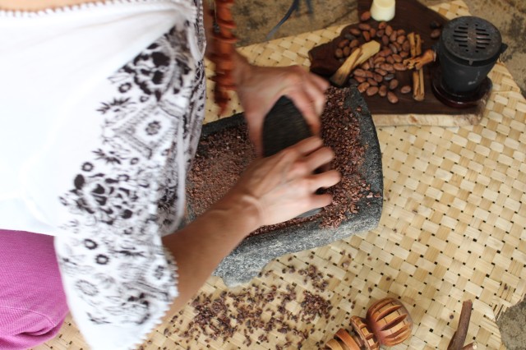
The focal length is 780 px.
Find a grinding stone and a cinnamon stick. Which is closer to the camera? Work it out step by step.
Grinding stone: at (311, 229), depth ≈ 116.0 cm
Cinnamon stick: at (418, 72), depth ≈ 139.3 cm
Depths: 116.0 < 139.3
Closer to the camera: grinding stone
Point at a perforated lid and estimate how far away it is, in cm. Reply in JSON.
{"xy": [472, 39], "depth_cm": 129.0}
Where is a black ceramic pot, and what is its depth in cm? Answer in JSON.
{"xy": [468, 52], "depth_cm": 127.9}
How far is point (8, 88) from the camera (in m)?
0.859
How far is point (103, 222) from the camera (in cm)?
88.9
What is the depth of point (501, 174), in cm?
134.7
